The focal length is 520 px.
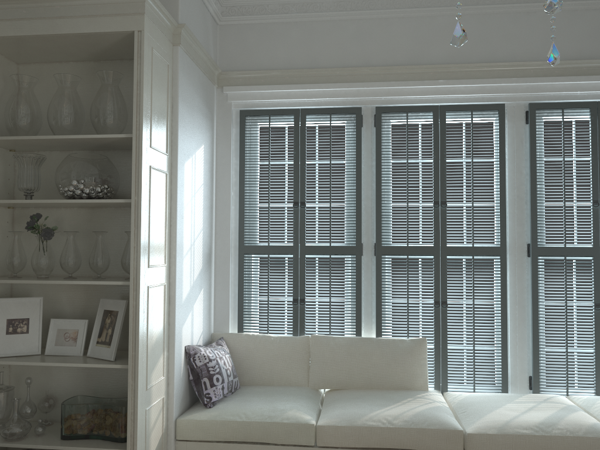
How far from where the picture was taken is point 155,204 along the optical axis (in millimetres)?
2702

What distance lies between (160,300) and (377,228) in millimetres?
1538

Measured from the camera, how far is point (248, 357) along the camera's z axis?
3489 millimetres

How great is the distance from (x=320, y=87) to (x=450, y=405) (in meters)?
2.26

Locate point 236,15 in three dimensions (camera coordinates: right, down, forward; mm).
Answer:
(-455, -1501, 3722)

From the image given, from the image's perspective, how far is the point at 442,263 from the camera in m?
3.50

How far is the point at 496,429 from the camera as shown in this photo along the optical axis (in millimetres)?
2710

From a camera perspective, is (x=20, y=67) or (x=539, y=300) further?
(x=539, y=300)

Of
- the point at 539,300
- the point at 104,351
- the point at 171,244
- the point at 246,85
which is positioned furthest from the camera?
the point at 246,85

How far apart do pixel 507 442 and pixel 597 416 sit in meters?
0.71

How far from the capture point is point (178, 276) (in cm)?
294

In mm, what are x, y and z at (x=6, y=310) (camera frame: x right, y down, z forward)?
(-1564, 457, 2765)

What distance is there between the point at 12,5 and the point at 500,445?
3.35 meters

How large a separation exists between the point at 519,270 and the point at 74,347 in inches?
110

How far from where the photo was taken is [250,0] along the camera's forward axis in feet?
12.1

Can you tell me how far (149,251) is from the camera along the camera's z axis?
8.56 feet

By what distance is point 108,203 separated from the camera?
8.72 feet

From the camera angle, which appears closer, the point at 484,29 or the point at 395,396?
the point at 395,396

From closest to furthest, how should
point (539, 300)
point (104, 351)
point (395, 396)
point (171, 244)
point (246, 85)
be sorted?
point (104, 351) < point (171, 244) < point (395, 396) < point (539, 300) < point (246, 85)

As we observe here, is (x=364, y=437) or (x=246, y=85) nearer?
(x=364, y=437)

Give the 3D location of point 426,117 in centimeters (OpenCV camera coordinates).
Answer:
(88, -75, 362)

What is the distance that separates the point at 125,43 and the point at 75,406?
190 centimetres

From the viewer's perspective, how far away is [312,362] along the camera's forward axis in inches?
137
